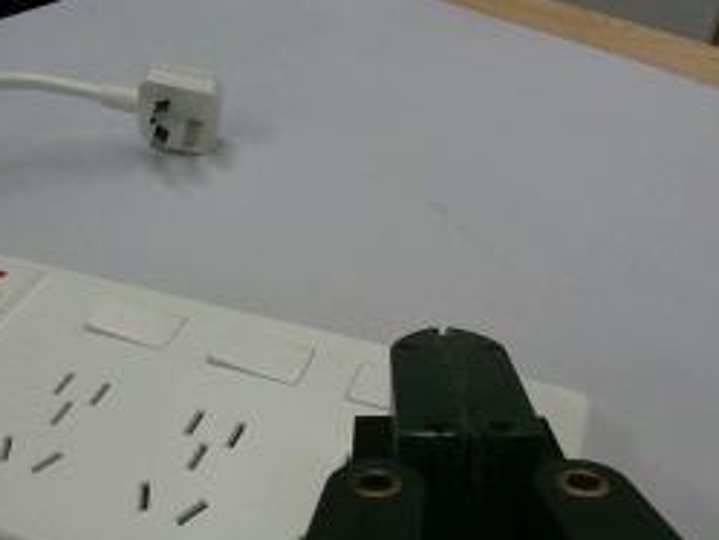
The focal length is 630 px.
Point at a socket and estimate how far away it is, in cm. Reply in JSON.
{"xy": [93, 423], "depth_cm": 16.9}
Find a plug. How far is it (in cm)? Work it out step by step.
Pixel: (180, 90)
Edge pixels: (180, 67), (180, 151)
Size in the image = 151 − 67 = 84 px
True size ≈ 3.6 cm
Depth = focal length × true size / size in the image = 630 × 3.6 / 84 = 27.0 cm
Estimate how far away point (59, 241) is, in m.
0.26
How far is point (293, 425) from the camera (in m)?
0.17
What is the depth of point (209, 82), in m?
0.28
